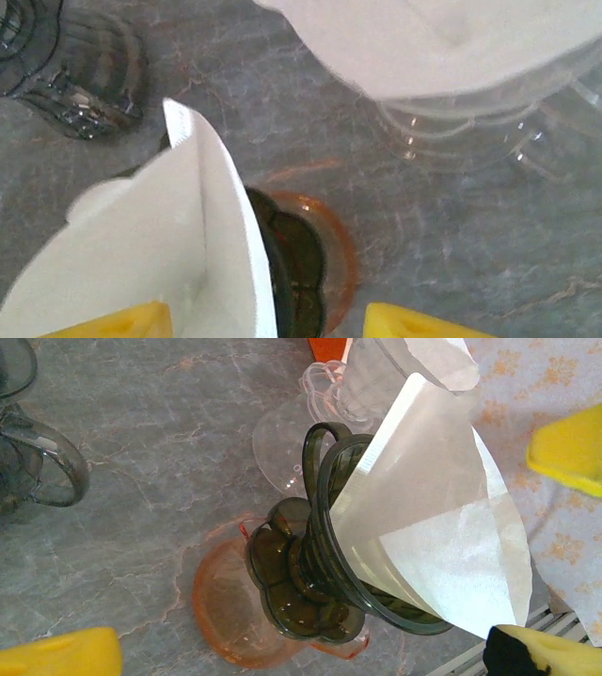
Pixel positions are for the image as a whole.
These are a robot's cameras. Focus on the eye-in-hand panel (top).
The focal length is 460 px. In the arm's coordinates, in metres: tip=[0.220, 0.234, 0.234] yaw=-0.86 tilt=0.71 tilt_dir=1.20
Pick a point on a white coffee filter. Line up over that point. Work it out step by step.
White coffee filter: pixel (148, 261)
Going straight down, the gripper lands at: (394, 258)
Offset right in the image ≈ -0.057 m
Offset up in the image ≈ 0.008 m
Image right, in the arm's axes = (cos(yaw), sin(yaw)) = (cos(-0.86), sin(-0.86)) = (0.652, -0.758)
Image up, in the arm's axes = (-sin(yaw), cos(yaw)) = (0.758, 0.652)
Move = offset right × image right + offset up × image up = -0.057 × (0.652, -0.758) + 0.008 × (0.758, 0.652) = (-0.031, 0.048) m
Target = tip + move = (0.220, 0.234) + (-0.031, 0.048) = (0.189, 0.282) m
Length of the move = √((-0.031)² + 0.048²) = 0.057 m
Already lined up (within 0.02 m)? 0.057 ≥ 0.02, so no
